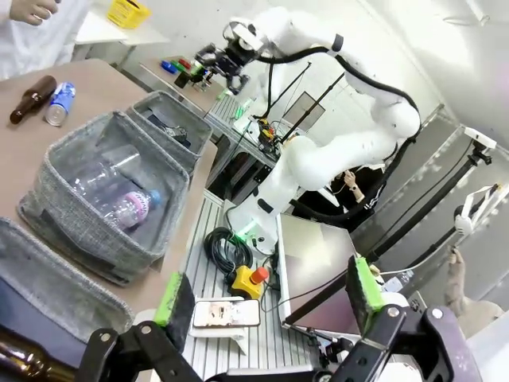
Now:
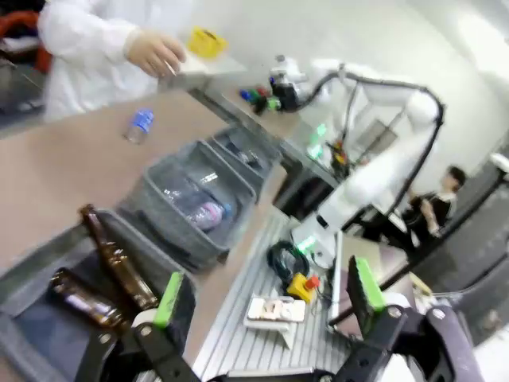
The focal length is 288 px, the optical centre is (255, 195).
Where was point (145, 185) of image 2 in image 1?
[47, 175]
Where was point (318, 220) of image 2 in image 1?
[260, 203]
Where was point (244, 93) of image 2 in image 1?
[166, 65]
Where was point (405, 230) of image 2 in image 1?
[337, 204]
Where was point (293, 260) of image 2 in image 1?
[234, 250]
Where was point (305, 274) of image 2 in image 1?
[249, 265]
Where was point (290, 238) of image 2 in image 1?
[227, 223]
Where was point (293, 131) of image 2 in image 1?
[216, 104]
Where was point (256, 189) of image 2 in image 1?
[188, 170]
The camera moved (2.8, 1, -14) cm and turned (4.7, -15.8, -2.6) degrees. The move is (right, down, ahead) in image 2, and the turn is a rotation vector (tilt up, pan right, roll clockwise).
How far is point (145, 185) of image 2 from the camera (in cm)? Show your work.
Match in image 1: (47, 175)
Lens distortion: too large to triangulate
Estimated depth ≈ 48.9 cm
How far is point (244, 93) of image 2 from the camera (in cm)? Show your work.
Match in image 1: (166, 65)
Lens distortion: too large to triangulate
Estimated depth ≈ 220.3 cm
